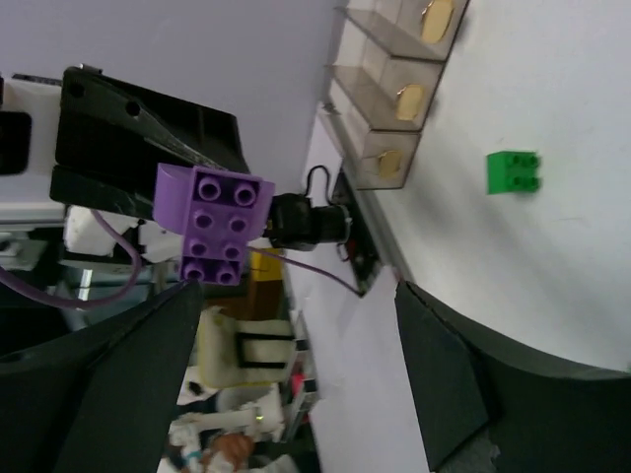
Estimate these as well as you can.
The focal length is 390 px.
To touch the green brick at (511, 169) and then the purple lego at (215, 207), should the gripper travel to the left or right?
Left.
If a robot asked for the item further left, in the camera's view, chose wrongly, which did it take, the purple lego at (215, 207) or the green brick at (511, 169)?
The green brick.
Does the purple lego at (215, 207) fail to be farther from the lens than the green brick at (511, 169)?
Yes.
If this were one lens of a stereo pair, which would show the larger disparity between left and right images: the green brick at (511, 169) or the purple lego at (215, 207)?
The purple lego.
